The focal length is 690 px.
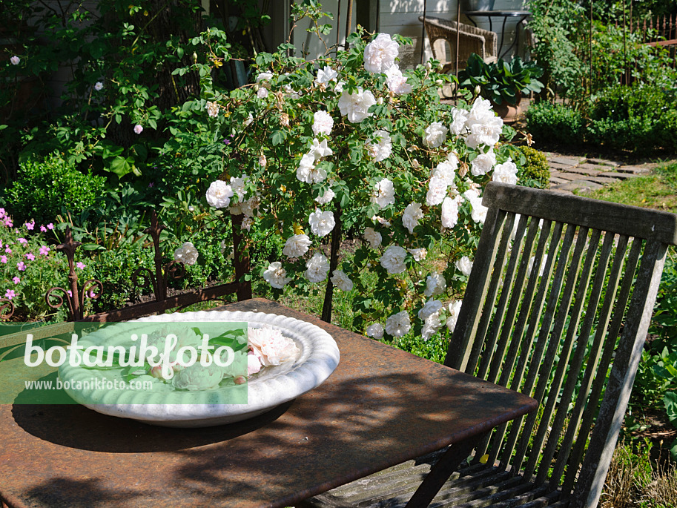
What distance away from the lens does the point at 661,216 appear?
173 cm

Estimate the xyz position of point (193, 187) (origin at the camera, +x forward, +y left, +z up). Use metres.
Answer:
(4.10, 0.86, 0.39)

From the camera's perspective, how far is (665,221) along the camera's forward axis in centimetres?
172

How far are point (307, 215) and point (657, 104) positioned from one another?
6134 millimetres

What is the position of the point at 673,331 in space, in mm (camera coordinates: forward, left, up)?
(3199, -1536, -357)

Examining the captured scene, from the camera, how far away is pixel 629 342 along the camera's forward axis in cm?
175

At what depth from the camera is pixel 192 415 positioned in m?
1.32

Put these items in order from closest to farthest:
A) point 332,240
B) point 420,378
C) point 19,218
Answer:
point 420,378
point 332,240
point 19,218

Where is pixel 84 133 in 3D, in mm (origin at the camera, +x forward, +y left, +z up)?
(5050, 1852, 883)

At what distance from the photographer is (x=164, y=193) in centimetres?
507

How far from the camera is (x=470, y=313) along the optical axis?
2173 mm

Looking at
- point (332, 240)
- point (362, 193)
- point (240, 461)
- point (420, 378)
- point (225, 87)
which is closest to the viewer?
point (240, 461)

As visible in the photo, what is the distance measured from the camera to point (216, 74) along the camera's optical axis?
6.69 meters

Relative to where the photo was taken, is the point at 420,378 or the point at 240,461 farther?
the point at 420,378

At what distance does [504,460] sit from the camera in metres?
2.07

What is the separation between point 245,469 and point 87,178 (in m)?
4.00

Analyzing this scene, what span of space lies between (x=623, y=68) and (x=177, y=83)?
5835 mm

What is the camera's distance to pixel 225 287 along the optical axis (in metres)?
2.77

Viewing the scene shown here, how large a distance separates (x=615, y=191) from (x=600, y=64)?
3.09 metres

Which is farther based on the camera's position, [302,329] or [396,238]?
[396,238]

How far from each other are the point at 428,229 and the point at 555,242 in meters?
0.69

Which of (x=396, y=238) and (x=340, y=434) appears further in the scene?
(x=396, y=238)

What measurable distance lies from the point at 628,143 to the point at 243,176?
20.0 ft
